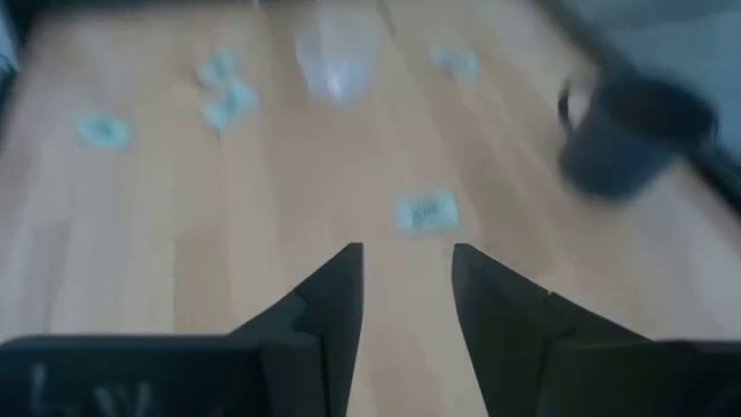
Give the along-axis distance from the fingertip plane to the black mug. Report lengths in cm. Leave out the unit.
28.1
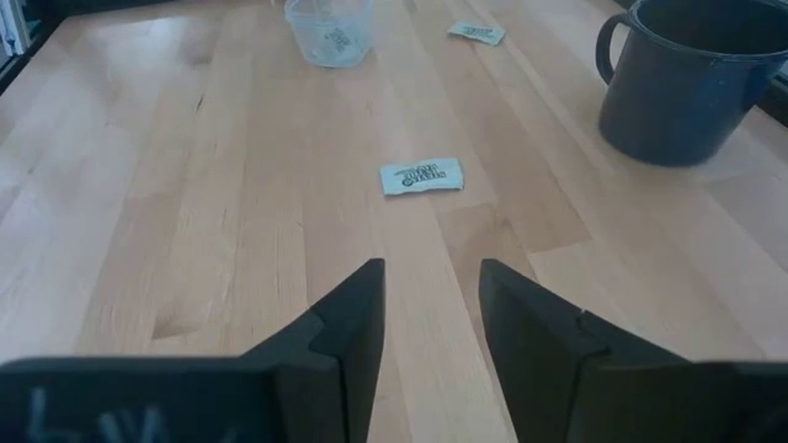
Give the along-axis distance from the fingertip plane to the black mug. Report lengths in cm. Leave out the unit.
15.7
